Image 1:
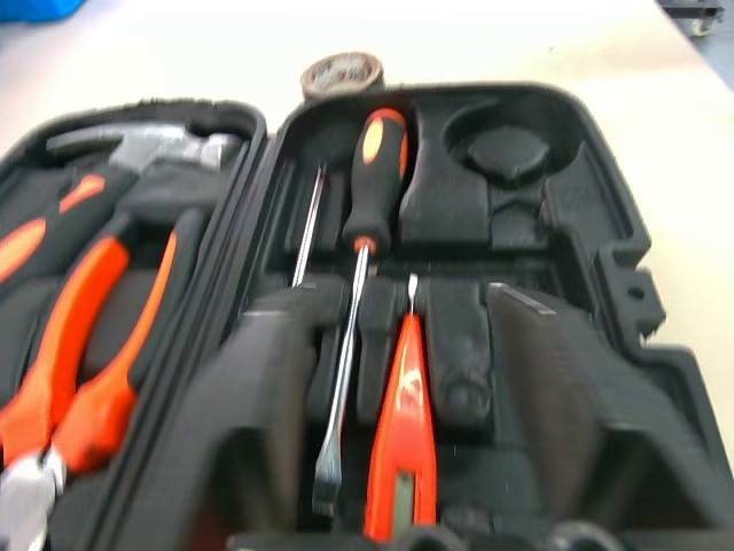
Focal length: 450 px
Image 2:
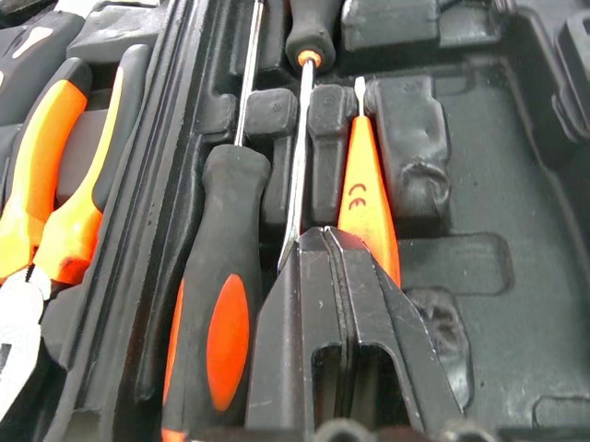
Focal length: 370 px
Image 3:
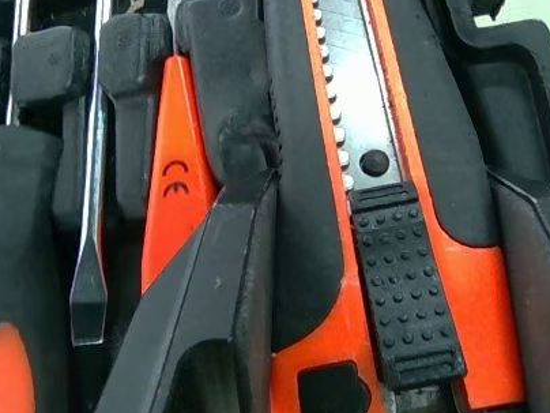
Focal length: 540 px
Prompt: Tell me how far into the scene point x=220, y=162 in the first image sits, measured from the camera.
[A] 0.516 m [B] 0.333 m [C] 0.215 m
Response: C

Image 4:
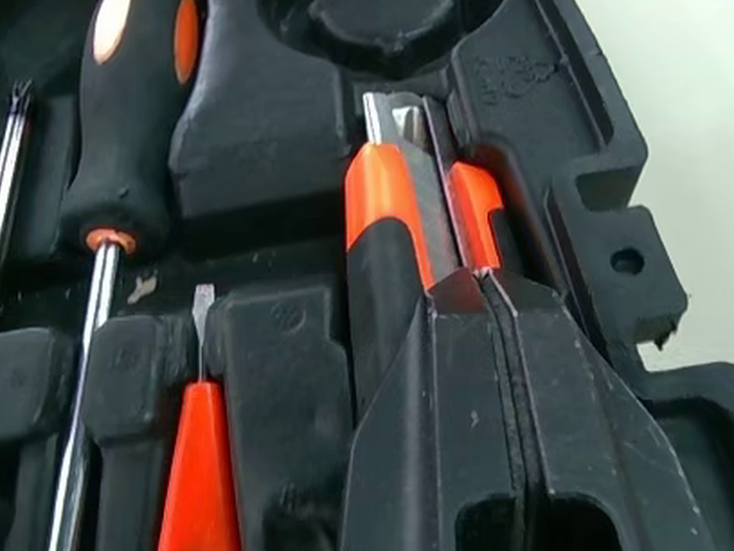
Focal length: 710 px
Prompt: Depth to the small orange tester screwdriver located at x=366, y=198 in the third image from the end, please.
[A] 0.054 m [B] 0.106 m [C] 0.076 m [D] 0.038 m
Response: B

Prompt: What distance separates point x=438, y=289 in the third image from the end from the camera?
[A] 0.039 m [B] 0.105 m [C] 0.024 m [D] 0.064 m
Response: B

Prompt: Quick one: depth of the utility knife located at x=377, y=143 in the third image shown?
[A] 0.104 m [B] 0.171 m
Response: A

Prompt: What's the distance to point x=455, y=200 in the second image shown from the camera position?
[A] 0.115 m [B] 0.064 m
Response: A

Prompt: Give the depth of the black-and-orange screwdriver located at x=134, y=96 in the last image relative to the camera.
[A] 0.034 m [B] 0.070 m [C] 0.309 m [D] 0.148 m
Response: D

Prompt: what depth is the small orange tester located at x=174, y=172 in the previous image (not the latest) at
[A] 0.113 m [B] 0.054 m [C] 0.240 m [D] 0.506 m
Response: A

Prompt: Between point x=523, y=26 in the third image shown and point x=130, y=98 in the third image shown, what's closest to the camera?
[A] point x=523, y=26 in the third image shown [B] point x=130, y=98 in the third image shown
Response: A

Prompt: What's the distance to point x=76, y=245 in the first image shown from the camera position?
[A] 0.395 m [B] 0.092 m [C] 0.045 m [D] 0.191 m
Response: D

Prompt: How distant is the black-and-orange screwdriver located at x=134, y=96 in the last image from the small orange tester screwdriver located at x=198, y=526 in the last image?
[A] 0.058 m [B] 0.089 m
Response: B

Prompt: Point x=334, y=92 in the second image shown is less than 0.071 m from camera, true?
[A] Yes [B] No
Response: B

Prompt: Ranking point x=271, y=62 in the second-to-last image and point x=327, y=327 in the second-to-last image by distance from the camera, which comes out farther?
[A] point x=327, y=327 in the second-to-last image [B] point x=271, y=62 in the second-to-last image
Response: B

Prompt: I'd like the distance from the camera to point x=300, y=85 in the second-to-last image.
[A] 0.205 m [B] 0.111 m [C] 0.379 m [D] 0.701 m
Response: B

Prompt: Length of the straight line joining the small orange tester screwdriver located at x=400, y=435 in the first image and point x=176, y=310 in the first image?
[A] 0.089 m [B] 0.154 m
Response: A

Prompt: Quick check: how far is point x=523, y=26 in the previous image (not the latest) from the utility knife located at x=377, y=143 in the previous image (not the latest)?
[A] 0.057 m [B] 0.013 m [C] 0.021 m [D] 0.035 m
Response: D

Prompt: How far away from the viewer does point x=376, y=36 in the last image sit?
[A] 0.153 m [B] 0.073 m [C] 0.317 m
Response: A

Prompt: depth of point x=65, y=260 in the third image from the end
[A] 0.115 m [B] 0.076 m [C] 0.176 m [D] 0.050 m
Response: A

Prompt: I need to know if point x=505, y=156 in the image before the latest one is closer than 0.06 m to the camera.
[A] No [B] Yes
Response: A

